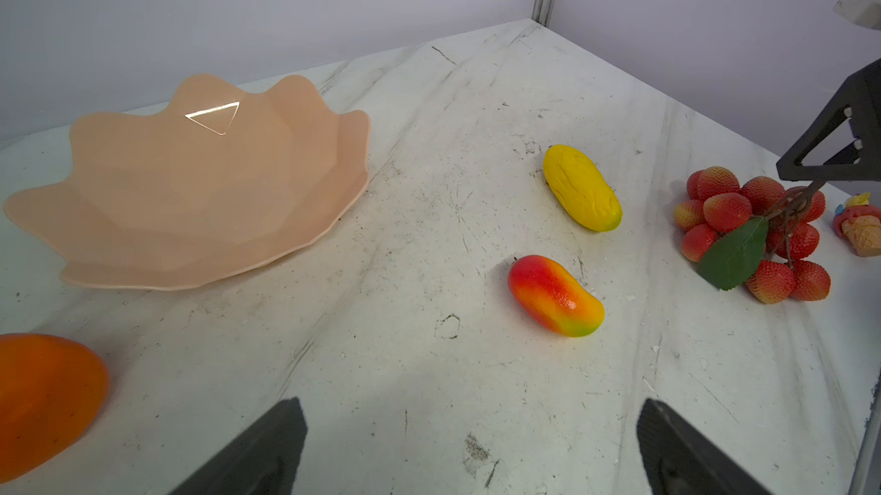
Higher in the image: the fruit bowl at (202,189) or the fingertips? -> the fruit bowl at (202,189)
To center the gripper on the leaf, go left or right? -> right
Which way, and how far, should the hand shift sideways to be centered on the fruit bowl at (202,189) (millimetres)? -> left: 260 mm
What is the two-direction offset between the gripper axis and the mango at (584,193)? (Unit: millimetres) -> right: 116 mm / down: 37 mm
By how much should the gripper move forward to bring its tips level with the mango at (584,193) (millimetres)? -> 264 mm
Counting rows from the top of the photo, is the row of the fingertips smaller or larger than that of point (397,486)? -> smaller
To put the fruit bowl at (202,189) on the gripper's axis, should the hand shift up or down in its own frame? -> down
